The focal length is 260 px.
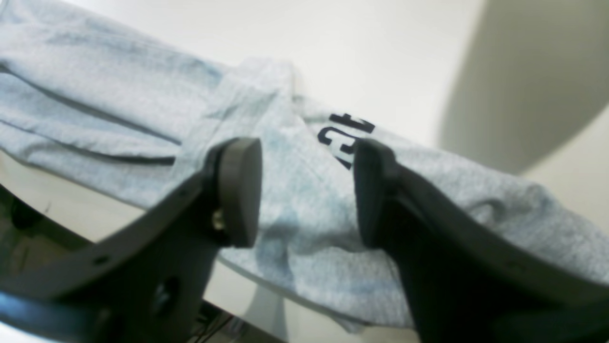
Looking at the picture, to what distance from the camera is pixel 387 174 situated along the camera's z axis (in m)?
0.082

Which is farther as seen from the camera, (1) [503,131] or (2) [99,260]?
(1) [503,131]

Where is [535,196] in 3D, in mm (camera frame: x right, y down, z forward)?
(145, 16, 162)

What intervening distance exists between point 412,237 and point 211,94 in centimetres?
20.6

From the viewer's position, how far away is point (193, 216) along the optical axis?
77 mm

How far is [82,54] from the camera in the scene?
24.4cm

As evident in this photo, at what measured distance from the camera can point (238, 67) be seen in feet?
0.714

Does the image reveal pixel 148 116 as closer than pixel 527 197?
No

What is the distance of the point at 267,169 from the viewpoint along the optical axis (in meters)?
0.194

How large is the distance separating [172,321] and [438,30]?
259 millimetres

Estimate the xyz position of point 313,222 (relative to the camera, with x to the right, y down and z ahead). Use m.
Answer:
(0.005, 0.034, 0.174)

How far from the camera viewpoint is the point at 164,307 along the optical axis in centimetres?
6.6

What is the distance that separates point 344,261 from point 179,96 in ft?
0.639

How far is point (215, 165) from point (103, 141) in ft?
0.678

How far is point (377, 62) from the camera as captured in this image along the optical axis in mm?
216

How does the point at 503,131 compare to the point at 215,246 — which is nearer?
the point at 215,246

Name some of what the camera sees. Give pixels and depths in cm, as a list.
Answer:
- shirt [94,95]: 23.5 cm

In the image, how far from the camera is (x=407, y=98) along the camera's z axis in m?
0.210
